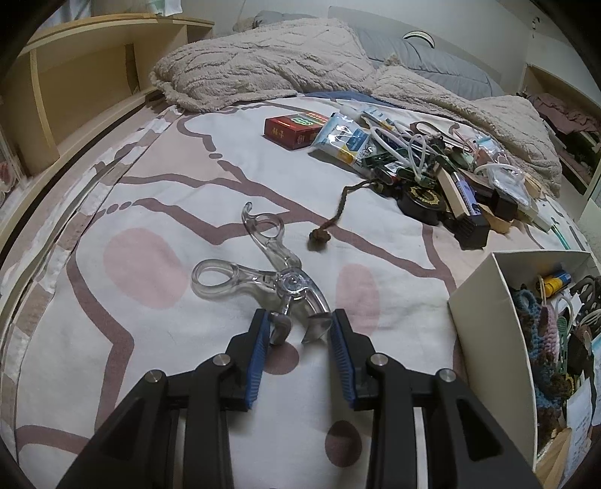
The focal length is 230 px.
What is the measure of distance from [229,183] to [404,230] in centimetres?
14.5

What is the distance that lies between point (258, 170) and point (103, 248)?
0.14 metres

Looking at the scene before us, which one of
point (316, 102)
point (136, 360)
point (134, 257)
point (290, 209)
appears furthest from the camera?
point (316, 102)

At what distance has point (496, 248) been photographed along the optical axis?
170 mm

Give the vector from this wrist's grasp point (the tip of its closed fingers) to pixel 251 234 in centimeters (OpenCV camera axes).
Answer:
(-2.9, -4.9, 1.2)

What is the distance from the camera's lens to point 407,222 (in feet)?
0.58

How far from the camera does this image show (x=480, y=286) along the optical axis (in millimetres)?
96

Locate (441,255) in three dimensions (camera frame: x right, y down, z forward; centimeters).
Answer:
(11.4, -0.2, 15.7)

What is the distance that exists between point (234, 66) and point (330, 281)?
43.9cm

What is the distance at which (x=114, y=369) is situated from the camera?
7.5 centimetres

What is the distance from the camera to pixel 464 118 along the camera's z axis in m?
0.39

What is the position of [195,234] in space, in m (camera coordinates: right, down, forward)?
(-0.065, -0.015, 0.135)

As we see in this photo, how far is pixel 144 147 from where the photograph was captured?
0.20 metres

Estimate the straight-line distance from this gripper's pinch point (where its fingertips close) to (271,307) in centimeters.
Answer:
2.3

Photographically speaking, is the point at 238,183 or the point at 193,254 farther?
the point at 238,183

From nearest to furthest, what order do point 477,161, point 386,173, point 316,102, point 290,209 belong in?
point 290,209 < point 386,173 < point 477,161 < point 316,102

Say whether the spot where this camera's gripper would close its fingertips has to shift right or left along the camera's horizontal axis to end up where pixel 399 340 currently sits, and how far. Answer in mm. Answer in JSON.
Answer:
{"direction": "right", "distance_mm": 54}

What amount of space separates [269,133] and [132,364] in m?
0.27

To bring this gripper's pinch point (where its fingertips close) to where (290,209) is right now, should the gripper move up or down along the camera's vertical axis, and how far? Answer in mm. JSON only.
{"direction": "up", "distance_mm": 69}

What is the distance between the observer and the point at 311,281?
0.12 metres

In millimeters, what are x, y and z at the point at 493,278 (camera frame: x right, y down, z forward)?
(100, 11, 86)

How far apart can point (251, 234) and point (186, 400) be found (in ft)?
0.34

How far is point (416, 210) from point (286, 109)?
29.2cm

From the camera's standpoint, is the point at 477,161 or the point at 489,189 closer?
the point at 489,189

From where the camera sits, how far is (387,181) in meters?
0.20

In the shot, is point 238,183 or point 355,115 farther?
point 355,115

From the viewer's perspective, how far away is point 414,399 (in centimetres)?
6.2
